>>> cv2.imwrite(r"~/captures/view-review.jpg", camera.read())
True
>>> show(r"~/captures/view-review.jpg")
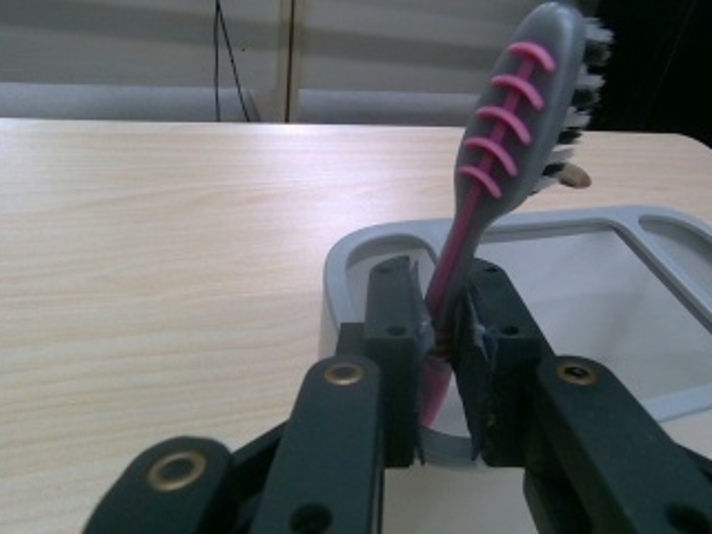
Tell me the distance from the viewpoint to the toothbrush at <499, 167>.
7.6 centimetres
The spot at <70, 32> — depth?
119.4 centimetres
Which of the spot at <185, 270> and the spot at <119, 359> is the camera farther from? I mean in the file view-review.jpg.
the spot at <185, 270>
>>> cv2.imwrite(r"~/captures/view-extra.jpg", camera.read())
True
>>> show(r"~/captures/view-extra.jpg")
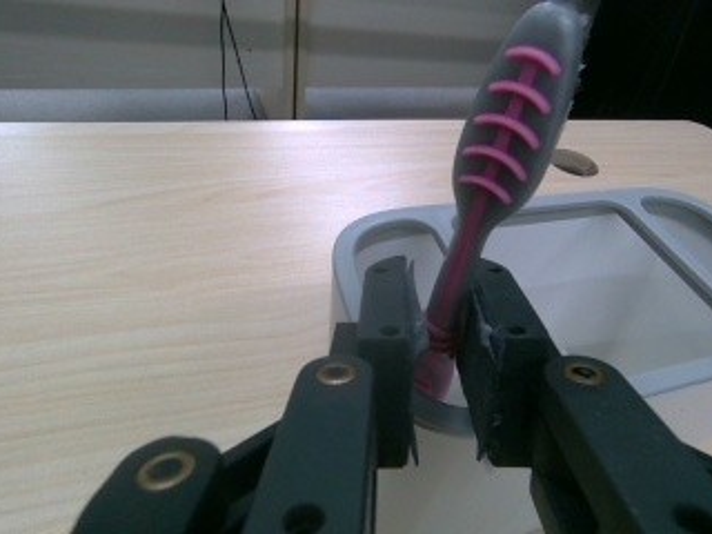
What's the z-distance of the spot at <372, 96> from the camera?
161.4 centimetres
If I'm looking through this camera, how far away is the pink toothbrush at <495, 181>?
7.8 centimetres
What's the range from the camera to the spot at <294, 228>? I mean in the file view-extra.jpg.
32.0 centimetres
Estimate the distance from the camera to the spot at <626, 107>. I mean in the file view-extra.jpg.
136.6 centimetres
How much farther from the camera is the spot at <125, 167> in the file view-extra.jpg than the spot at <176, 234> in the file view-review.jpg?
4.9 centimetres
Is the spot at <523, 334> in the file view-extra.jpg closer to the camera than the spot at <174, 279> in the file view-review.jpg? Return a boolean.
true
